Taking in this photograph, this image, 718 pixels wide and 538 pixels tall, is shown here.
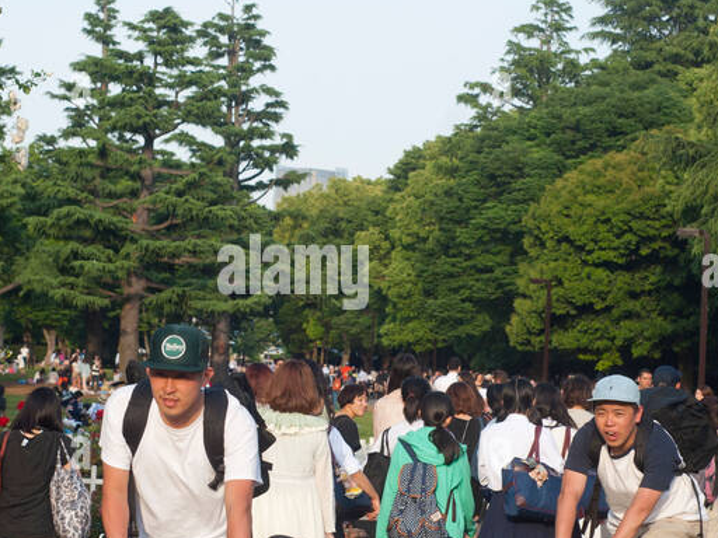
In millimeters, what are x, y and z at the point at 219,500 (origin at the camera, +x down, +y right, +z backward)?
(823, -495, -5968)

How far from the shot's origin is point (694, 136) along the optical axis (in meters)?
61.2

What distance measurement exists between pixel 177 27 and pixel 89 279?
13.2 meters

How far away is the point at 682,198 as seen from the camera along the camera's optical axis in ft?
179

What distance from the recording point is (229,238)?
73577mm

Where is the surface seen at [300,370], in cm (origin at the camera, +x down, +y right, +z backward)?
(65, -37, -1087)

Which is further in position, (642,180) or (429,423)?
(642,180)

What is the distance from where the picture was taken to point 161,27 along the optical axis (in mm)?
77977

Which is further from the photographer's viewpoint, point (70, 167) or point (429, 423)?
point (70, 167)

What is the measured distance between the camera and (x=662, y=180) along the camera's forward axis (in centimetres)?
7081

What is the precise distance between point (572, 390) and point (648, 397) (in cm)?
164

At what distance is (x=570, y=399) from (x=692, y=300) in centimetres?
5514

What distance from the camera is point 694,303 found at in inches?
2653

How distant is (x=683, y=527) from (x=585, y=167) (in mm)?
66915

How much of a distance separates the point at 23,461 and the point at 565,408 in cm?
446

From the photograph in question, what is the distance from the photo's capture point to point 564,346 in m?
70.4

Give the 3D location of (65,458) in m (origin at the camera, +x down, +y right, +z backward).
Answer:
(1.20, -1.85, -10.58)

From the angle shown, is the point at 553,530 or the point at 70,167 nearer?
the point at 553,530

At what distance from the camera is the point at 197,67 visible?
257 ft

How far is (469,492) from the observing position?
443 inches

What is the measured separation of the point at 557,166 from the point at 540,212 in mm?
6999
